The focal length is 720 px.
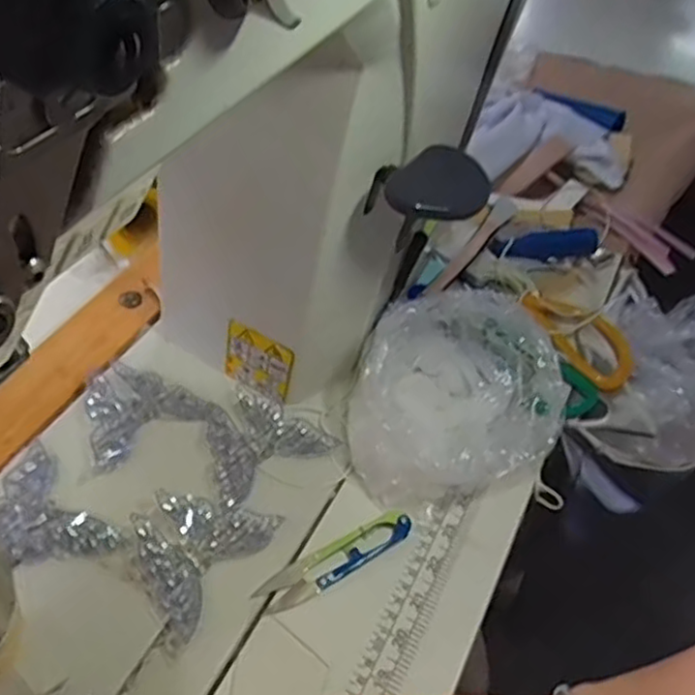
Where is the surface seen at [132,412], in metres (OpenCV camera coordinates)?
(-0.140, 0.043, 0.468)

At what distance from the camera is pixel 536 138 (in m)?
0.72

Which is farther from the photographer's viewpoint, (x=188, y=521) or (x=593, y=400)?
(x=593, y=400)

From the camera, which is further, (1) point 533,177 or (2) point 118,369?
(1) point 533,177

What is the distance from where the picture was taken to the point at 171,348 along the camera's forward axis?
0.52 meters

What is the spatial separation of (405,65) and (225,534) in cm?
27.7

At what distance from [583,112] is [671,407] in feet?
1.16

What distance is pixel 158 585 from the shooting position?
404 mm

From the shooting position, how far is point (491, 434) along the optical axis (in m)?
0.48

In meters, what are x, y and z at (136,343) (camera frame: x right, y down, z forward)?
(-0.151, -0.003, 0.514)

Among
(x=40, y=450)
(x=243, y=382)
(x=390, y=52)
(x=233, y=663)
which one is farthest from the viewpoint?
(x=243, y=382)

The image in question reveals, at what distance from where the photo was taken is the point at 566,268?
632mm

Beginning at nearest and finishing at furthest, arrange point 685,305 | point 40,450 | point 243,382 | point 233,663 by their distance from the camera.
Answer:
point 233,663 → point 40,450 → point 243,382 → point 685,305

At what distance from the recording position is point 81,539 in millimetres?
408

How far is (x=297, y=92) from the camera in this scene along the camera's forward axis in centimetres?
33.6

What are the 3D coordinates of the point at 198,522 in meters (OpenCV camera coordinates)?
(-0.088, 0.104, 0.427)

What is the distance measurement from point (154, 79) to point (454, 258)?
0.47 m

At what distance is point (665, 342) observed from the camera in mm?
558

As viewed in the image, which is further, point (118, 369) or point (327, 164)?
point (118, 369)

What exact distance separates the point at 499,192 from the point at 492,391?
277 mm

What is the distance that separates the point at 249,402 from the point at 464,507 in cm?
15.8

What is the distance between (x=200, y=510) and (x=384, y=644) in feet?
0.43

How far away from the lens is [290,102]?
34.1 centimetres
